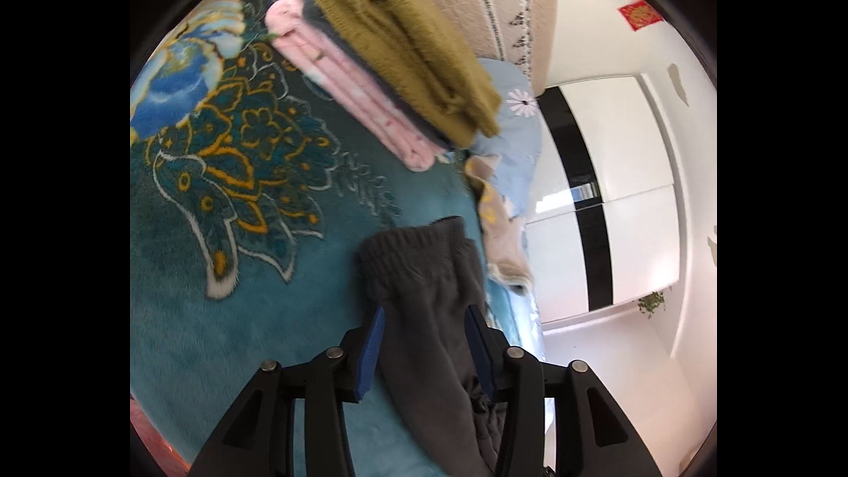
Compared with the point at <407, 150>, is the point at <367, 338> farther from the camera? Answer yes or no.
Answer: no
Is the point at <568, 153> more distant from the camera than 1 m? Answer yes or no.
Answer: yes
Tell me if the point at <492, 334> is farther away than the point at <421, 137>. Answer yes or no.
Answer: no
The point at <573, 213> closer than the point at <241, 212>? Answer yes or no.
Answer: no
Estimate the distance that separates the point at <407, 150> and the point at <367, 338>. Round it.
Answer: 0.26 m
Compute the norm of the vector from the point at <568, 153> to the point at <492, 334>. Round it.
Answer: About 1.88 m.
